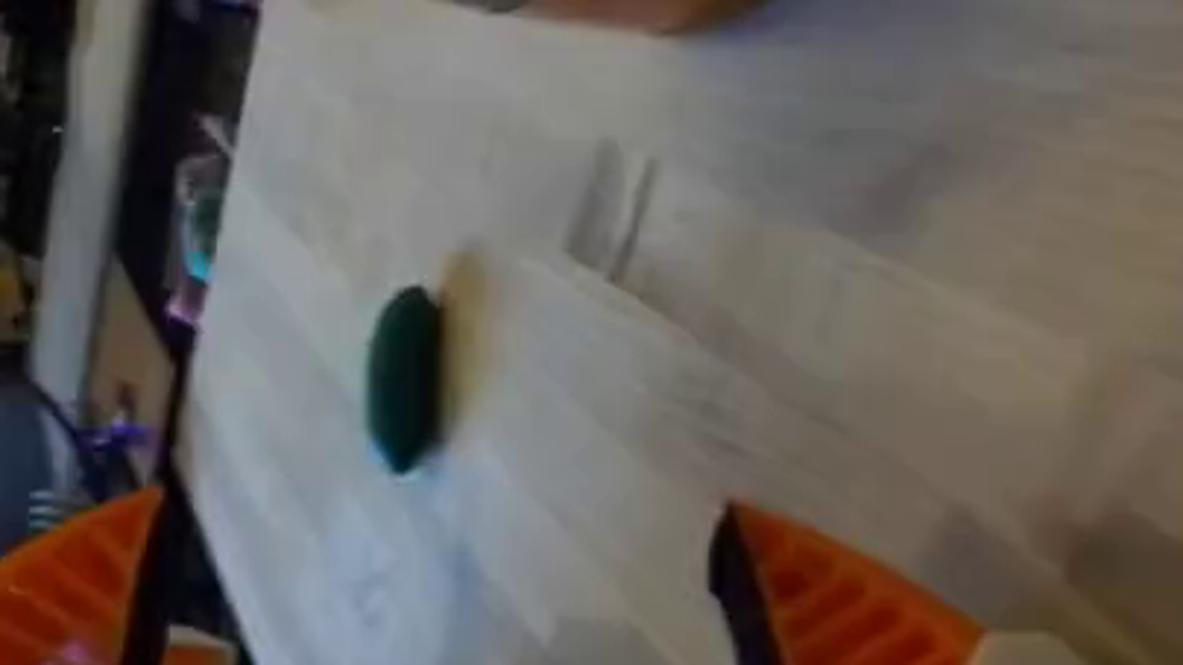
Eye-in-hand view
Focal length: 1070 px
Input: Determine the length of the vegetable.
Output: It's about 89 millimeters long.
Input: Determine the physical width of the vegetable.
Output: 35 millimeters, roughly.
